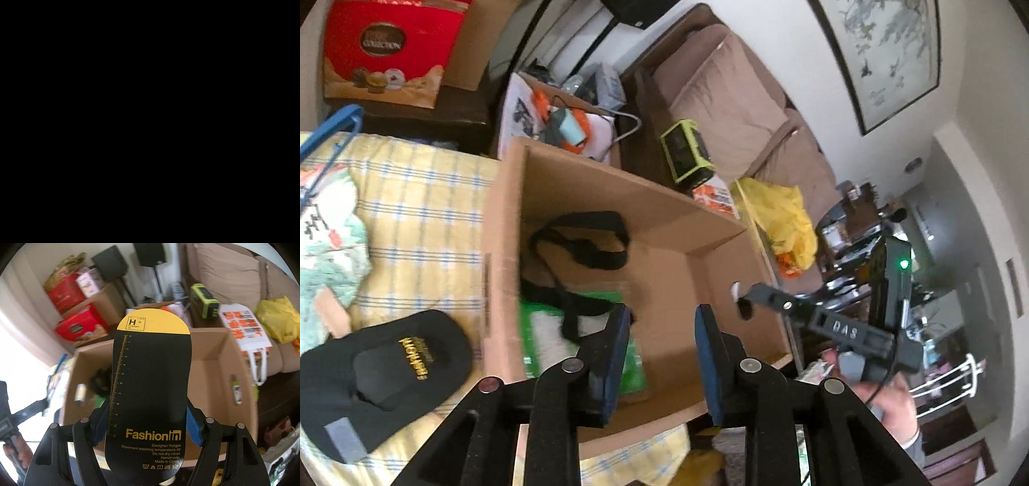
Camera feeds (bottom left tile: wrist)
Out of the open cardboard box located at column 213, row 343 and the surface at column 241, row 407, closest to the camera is the surface at column 241, row 407.
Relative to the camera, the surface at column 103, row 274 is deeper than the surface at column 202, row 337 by 0.277 m.
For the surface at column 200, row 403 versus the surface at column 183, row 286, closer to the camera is the surface at column 200, row 403.
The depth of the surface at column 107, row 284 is 0.562 m.
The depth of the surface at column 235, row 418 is 0.176 m.
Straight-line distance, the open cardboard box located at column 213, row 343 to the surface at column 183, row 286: 0.741 m.
